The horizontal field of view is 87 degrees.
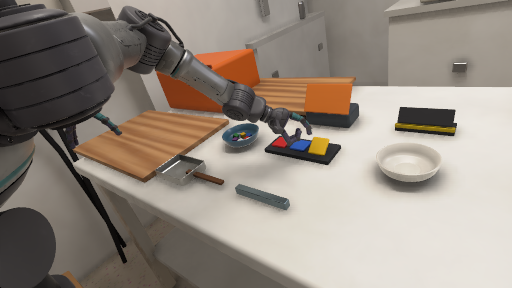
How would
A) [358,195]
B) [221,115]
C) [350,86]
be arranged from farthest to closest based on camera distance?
[221,115] > [350,86] > [358,195]

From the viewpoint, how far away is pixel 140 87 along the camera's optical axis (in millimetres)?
1555

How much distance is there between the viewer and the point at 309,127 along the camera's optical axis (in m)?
0.608

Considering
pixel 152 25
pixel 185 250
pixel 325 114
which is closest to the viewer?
pixel 152 25

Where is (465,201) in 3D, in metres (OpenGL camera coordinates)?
(0.342, -0.094, -0.440)

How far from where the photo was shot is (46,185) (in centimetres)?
126.8

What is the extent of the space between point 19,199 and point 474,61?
2196 mm

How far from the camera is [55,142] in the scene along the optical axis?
3.899ft

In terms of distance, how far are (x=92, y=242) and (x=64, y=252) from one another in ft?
0.425

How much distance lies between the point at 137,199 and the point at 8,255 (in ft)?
1.316

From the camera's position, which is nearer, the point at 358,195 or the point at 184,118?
the point at 358,195

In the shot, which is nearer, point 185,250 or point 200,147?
point 200,147

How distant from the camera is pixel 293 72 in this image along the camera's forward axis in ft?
7.541

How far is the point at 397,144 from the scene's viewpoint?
55.8 centimetres

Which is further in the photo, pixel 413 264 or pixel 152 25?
pixel 152 25

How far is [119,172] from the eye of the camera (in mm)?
810

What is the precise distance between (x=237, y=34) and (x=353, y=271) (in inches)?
68.04

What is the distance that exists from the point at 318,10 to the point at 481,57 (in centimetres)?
184.5

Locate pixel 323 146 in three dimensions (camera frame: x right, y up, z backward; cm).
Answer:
(15.6, -0.6, -62.2)

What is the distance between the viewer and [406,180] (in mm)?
486

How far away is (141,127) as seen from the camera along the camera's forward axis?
106.1 centimetres

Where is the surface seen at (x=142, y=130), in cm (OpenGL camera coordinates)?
(-43.3, 5.2, -102.9)

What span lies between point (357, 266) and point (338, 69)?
9.454 feet
